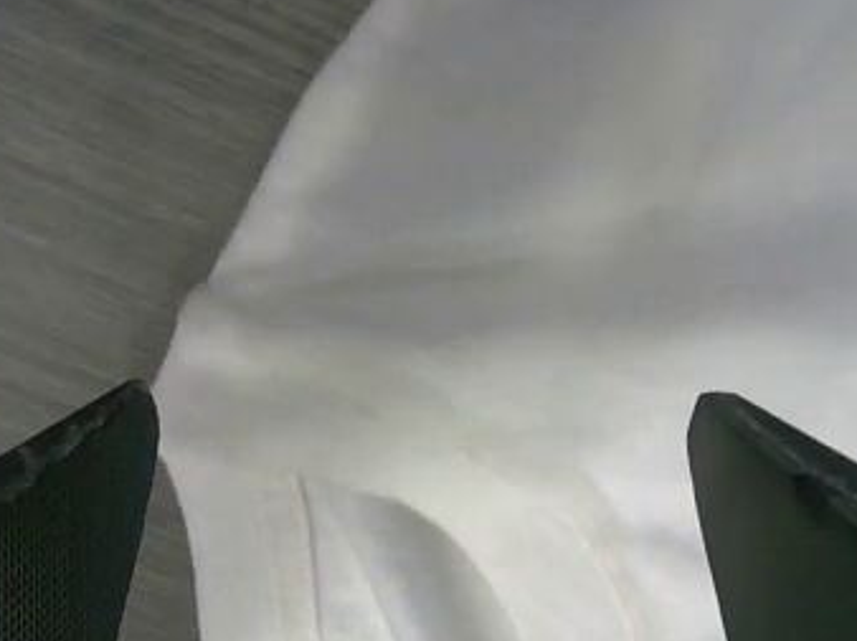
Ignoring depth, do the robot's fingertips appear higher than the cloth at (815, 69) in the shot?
No.

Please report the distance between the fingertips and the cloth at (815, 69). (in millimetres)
81 millimetres.

